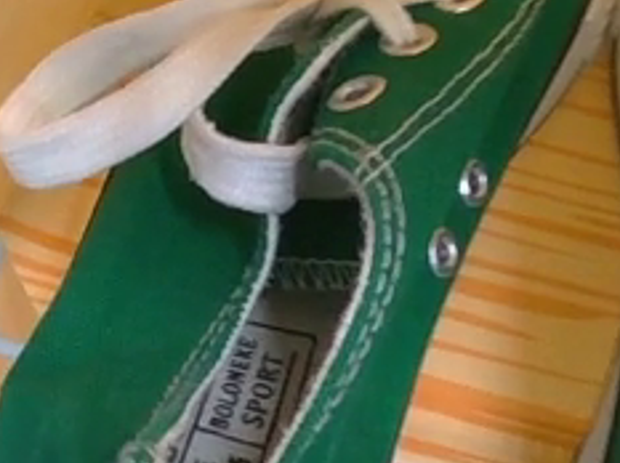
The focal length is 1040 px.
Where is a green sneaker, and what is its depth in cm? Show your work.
Location: (310, 137)
Endpoints: (20, 89), (451, 279)
Size in pixels = sqrt((451 - 20)^2 + (279 - 89)^2) = 471 px
Physical size: about 7.8 cm
Distance from the camera = focal length * physical size / size in pixels = 1040 * 7.8 / 471 = 17.2 cm
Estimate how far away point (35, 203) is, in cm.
22.1
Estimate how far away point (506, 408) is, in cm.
20.7
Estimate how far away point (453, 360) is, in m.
0.21
